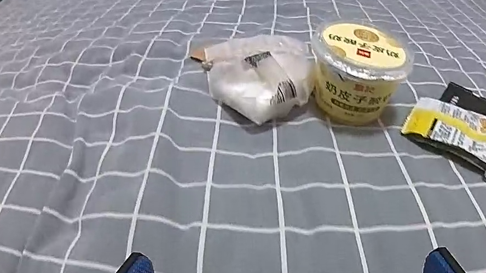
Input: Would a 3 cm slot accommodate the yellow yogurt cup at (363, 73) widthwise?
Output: No
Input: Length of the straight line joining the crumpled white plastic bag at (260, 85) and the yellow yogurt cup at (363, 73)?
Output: ~8.7 cm
